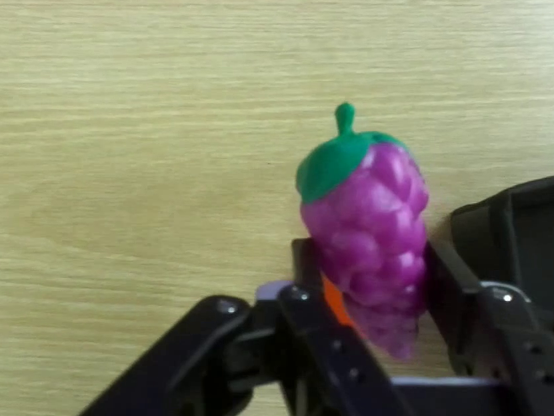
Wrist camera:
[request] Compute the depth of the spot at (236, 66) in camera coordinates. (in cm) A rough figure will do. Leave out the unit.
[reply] 27
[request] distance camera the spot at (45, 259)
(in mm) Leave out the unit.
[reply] 267
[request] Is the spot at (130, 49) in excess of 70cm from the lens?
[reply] No
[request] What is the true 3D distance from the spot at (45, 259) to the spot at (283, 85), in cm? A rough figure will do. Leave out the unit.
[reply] 16
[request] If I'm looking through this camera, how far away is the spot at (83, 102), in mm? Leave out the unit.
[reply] 276
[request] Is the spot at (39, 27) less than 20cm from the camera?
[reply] No
